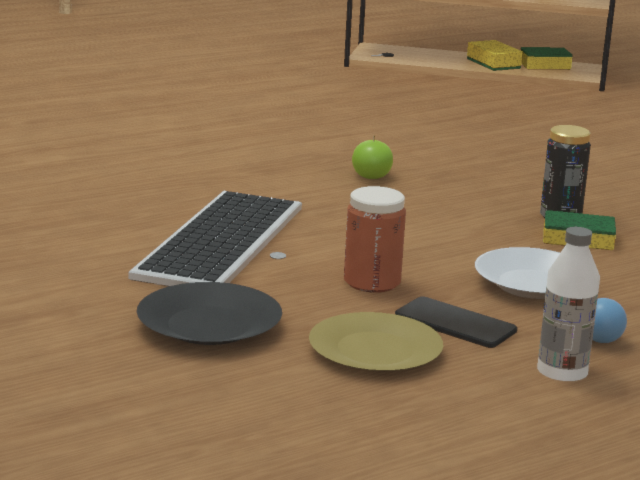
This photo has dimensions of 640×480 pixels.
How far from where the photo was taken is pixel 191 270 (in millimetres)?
1902

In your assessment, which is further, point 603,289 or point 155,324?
point 603,289

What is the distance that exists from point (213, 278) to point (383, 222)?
0.238 meters

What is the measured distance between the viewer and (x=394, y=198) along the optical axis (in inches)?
73.84

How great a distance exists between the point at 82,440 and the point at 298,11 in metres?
2.196

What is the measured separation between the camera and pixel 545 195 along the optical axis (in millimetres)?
2184

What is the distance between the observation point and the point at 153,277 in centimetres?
189.0

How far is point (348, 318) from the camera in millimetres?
1788

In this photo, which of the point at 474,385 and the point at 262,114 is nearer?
the point at 474,385

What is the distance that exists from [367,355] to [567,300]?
0.821ft

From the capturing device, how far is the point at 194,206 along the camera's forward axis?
2.183 m

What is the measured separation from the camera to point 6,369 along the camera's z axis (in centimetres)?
164.2

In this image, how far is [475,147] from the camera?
253.5 cm

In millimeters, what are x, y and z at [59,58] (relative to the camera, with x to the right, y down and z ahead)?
(-553, -385, 2994)

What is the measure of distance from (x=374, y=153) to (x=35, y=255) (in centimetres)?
61.4

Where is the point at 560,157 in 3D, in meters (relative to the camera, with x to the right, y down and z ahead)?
(0.366, -0.125, 2.145)

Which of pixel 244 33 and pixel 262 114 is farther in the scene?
pixel 244 33
